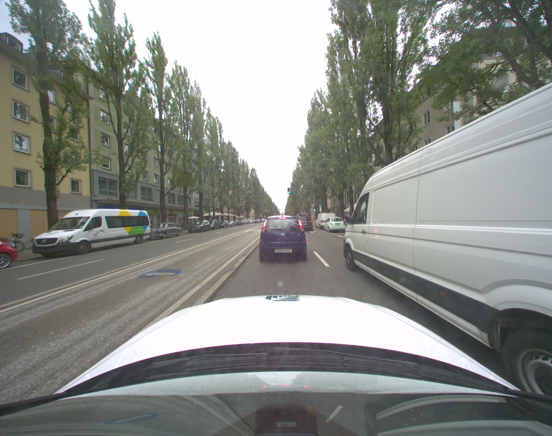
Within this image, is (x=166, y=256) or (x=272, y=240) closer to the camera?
(x=272, y=240)

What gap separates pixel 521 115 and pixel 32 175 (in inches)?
1165

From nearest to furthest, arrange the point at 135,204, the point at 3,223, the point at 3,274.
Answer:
the point at 3,274
the point at 3,223
the point at 135,204

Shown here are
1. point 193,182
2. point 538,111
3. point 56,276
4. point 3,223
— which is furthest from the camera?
point 193,182

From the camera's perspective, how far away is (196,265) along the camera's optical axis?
21.2 ft

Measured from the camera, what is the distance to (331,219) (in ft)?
65.9

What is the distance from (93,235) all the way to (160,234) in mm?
6950

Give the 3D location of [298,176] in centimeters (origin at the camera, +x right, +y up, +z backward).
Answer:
(547, 1177, -6143)

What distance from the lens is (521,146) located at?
5.49 feet

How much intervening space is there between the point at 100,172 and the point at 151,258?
24658mm

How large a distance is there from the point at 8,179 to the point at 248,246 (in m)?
22.0

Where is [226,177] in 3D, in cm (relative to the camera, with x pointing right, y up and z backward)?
(-1463, 1071, -5638)

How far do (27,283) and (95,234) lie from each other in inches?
287

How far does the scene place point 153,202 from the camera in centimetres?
3226

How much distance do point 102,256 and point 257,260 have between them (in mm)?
8167

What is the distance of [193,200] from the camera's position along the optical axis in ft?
168

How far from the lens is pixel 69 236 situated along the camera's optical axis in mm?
10635

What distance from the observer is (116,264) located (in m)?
7.67

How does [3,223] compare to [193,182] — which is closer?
[3,223]

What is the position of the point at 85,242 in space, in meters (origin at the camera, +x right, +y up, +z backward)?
(-10.70, -1.39, -11.39)

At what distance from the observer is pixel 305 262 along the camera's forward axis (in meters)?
6.93

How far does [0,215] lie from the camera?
1627 cm

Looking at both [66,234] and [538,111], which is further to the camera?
[66,234]
